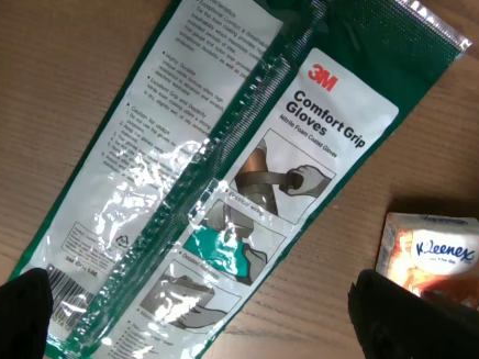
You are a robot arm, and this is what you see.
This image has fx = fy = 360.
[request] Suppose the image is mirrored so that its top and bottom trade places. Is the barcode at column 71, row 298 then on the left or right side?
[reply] left
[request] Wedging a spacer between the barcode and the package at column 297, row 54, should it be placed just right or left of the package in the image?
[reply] left
